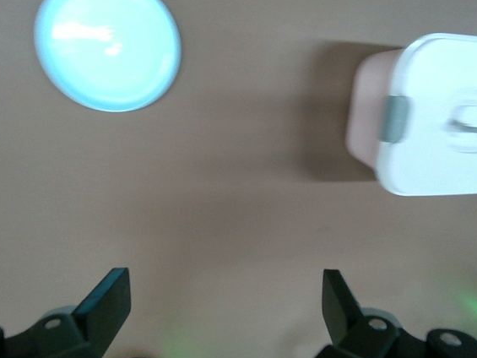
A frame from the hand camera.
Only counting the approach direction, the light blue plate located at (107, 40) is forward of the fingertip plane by 12.7 in.
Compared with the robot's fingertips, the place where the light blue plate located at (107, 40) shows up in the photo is higher.
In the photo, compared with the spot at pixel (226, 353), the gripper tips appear higher.
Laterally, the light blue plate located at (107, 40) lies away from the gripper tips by 7.5 in left.
